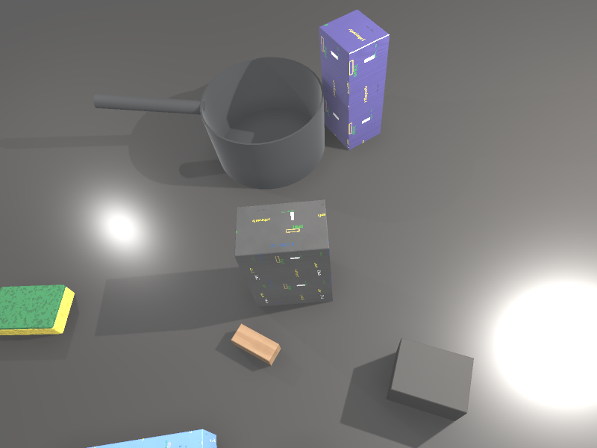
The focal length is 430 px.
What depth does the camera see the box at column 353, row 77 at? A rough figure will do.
637 mm
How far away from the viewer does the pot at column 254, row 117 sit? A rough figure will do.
828 mm
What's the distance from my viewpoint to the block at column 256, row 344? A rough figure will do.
577 mm
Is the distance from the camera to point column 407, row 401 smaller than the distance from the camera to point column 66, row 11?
Yep
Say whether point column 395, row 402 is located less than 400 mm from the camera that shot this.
Nope
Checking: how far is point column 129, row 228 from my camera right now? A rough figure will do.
724 mm
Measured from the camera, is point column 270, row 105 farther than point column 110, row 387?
Yep
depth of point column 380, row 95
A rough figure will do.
704 mm
